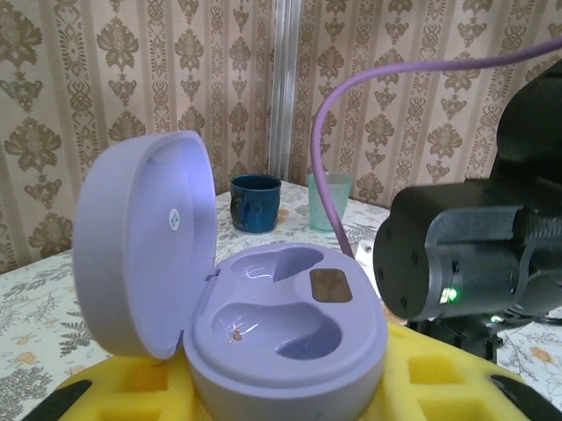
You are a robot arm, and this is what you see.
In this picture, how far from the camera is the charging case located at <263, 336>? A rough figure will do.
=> 7 centimetres
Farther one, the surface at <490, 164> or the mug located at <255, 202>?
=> the surface at <490, 164>
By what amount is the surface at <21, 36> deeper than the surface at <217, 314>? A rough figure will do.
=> 36 centimetres
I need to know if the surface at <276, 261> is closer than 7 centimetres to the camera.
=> no
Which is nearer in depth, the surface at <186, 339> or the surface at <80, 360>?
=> the surface at <186, 339>
